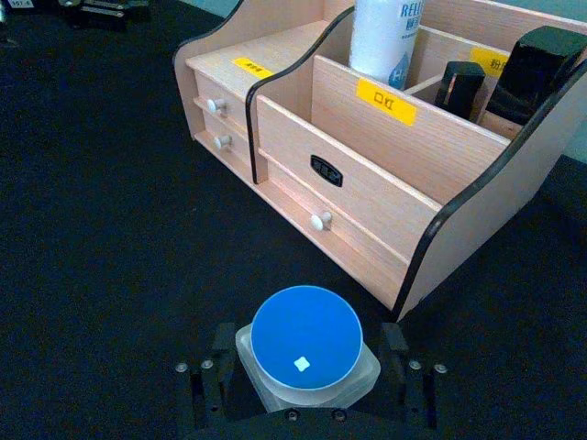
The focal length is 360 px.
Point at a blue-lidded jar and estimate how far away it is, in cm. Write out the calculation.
Position in the image: (306, 337)
Edge pixels: (250, 380), (361, 327)
Span in the image = sqrt((361 - 250)^2 + (380 - 327)^2) = 123 px
True span: about 6.2 cm
Depth = focal length * true span / span in the image = 360 * 6.2 / 123 = 18.1 cm
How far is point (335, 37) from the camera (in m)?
0.281
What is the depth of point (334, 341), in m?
0.169
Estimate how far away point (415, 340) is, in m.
0.226
